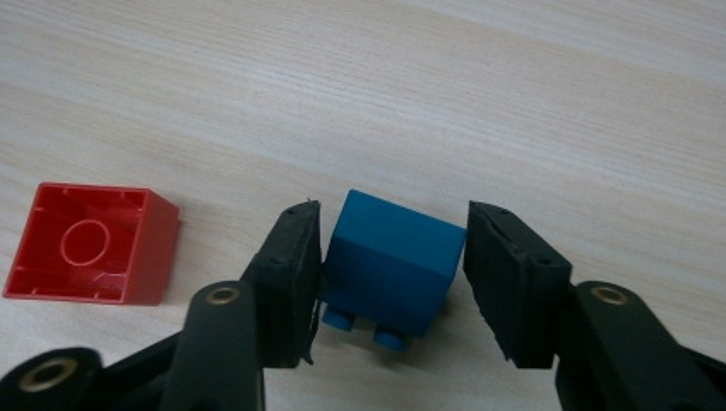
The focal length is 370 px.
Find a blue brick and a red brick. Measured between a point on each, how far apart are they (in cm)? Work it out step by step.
Blue brick: at (389, 257), depth: about 8.7 cm
Red brick: at (91, 245), depth: about 11.0 cm
Difference in the image plane: about 8.7 cm
Depth difference = 11.0 - 8.7 = 2.3 cm
Straight-line distance = sqrt(difference in the image plane^2 + depth difference^2) = sqrt(8.7^2 + 2.3^2) = 9.0 cm
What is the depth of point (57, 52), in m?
0.14
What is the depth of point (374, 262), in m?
0.09
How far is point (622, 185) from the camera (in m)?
0.13
